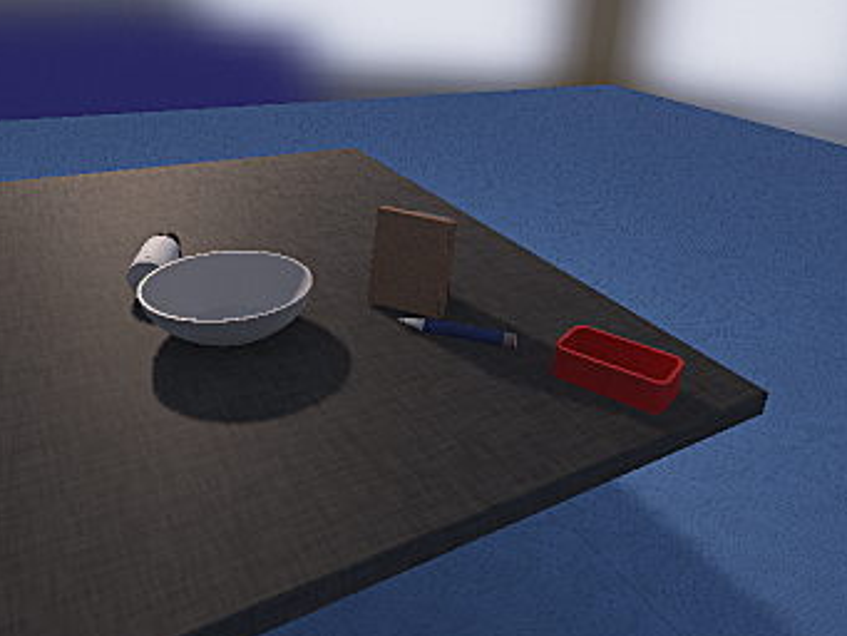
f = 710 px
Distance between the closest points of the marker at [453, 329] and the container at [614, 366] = 5.2cm
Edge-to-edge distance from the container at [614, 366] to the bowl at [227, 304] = 26.6cm
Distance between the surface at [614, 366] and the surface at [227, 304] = 44.5cm
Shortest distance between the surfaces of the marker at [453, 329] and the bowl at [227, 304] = 10.1cm
